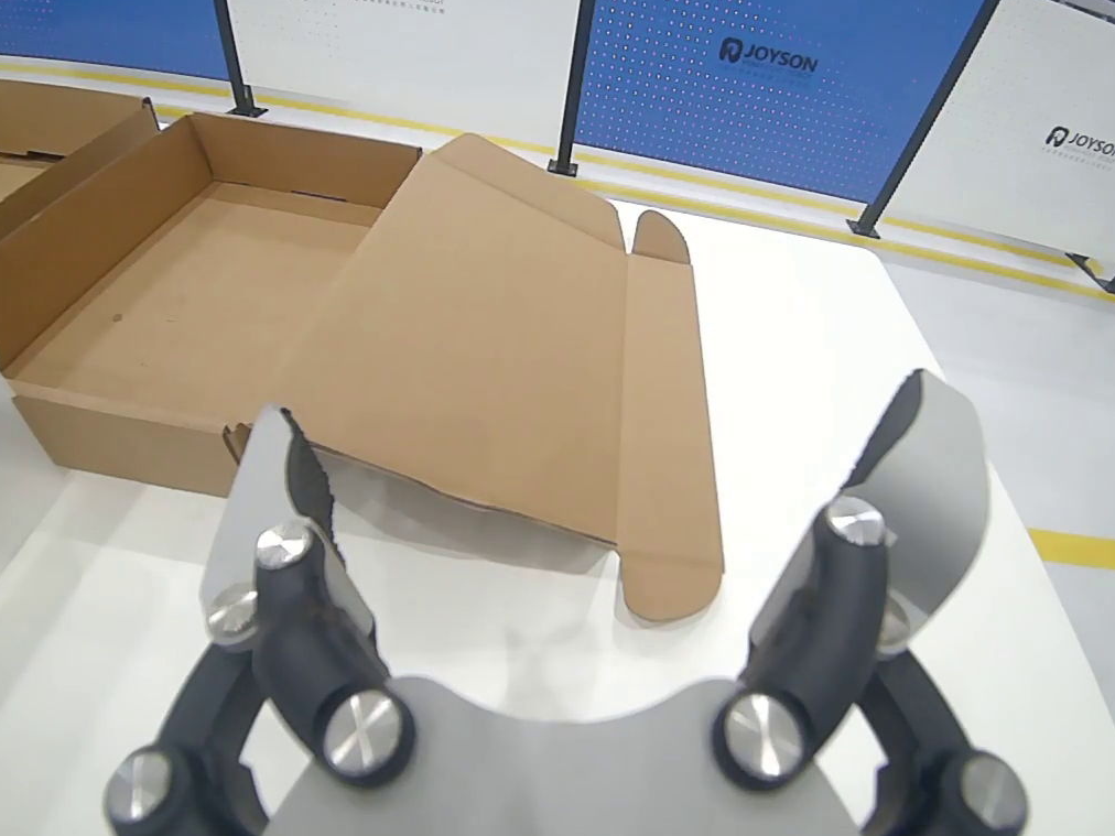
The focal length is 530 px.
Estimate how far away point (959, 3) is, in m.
1.824
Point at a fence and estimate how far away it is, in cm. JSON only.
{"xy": [866, 56], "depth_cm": 200.3}
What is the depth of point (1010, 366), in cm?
186.7
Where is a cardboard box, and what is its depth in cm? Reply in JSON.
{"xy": [474, 339], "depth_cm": 33.6}
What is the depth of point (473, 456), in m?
0.277
